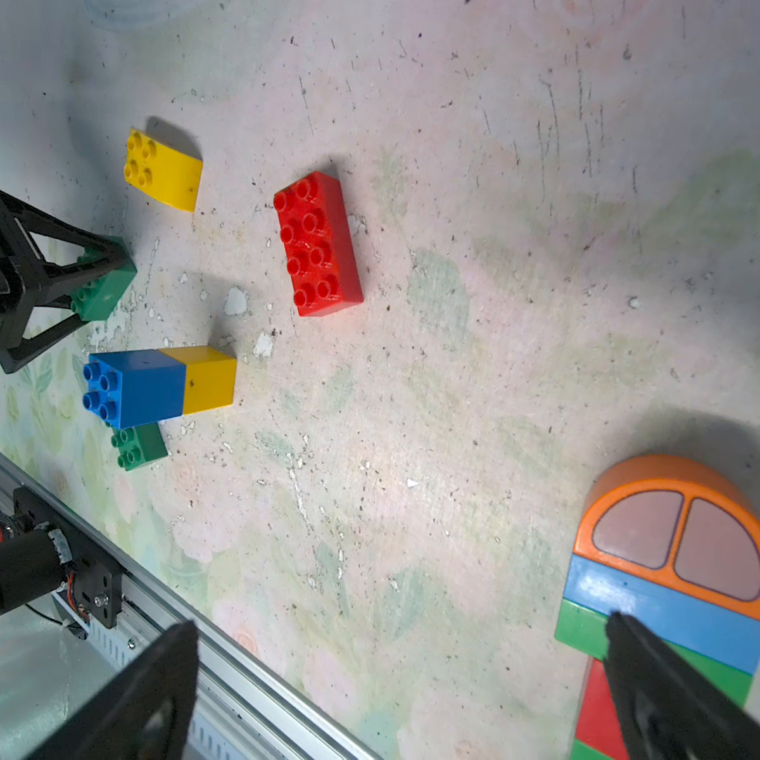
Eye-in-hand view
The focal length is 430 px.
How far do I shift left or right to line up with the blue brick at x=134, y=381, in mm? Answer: left: 146
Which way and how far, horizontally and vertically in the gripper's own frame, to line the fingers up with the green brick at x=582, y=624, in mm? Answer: right: 76, then down: 66
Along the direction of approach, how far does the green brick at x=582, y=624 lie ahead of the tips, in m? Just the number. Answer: 0.053
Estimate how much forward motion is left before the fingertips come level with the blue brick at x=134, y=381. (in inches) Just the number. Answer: 6.1
